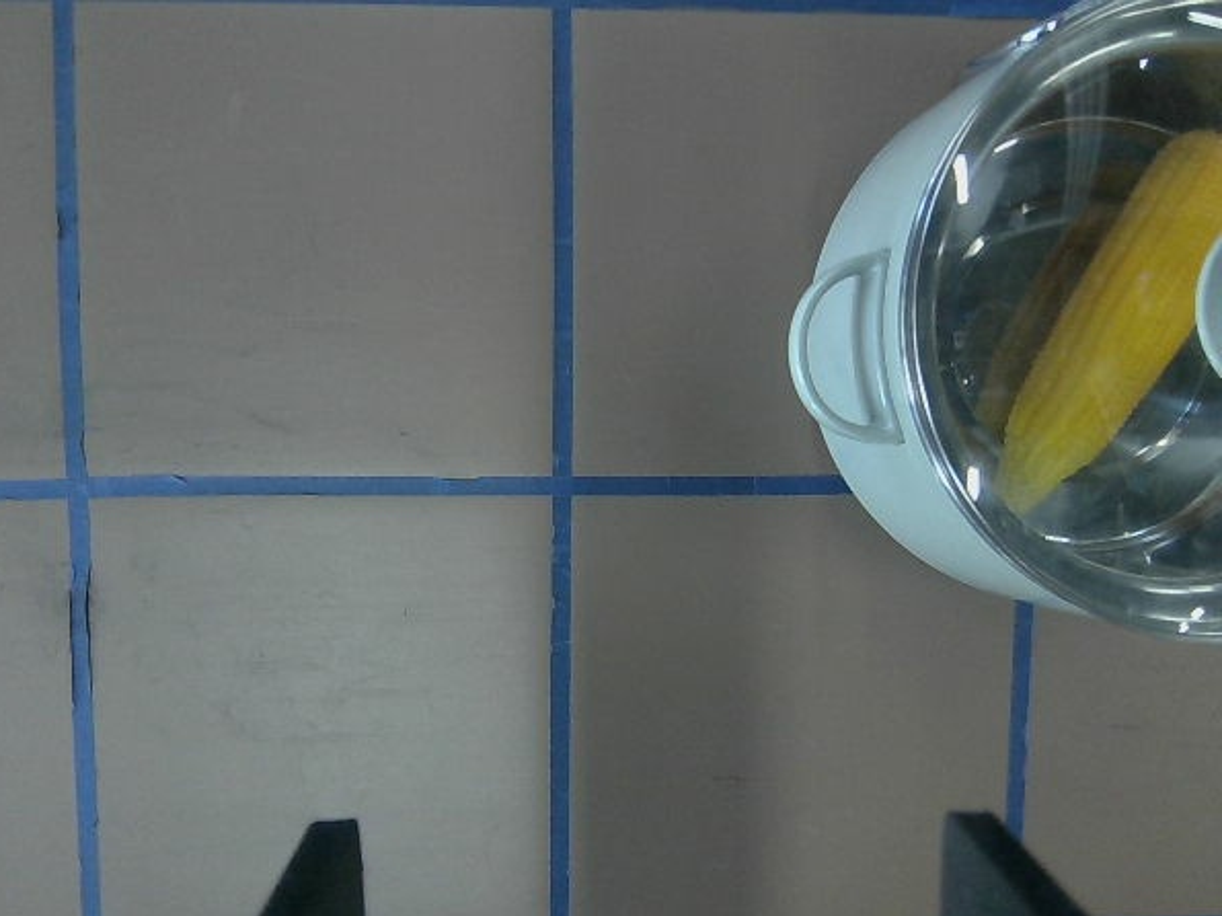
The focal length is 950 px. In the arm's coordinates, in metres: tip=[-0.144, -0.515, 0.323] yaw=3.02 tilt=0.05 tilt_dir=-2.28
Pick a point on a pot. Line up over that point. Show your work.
Pot: pixel (919, 493)
Going straight down, the gripper lands at: (576, 571)
Offset right in the picture ≈ 0.131 m
Offset up in the picture ≈ 0.044 m
Picture right, in the arm's axes = (cos(yaw), sin(yaw)) = (cos(3.02), sin(3.02)) = (-0.993, 0.121)
Picture up, in the arm's axes = (-sin(yaw), cos(yaw)) = (-0.121, -0.993)
Move = offset right × picture right + offset up × picture up = 0.131 × (-0.993, 0.121) + 0.044 × (-0.121, -0.993) = (-0.135, -0.028) m
Target = tip + move = (-0.144, -0.515) + (-0.135, -0.028) = (-0.279, -0.543) m
Distance to move = √((-0.135)² + (-0.028)²) = 0.138 m
Lined up before the move (within 0.02 m)? 0.138 ≥ 0.02, so no
